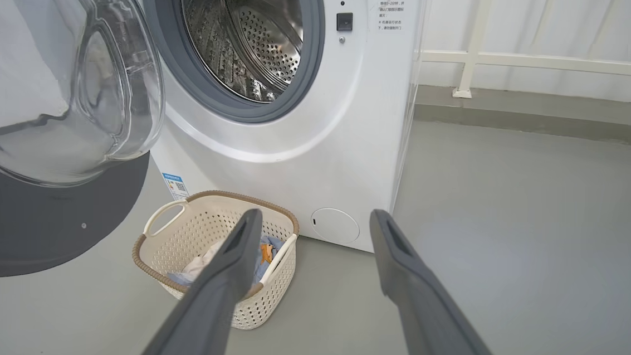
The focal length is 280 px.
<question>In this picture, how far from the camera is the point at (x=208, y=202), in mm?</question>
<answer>around 609 mm</answer>
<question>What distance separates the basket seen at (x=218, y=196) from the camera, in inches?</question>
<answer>around 23.9 in</answer>
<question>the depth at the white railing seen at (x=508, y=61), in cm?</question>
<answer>around 100.0 cm</answer>
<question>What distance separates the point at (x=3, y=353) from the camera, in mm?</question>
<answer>around 469 mm</answer>
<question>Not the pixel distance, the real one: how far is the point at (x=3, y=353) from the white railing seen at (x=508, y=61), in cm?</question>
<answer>around 157.4 cm</answer>
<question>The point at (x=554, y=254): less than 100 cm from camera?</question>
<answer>yep</answer>
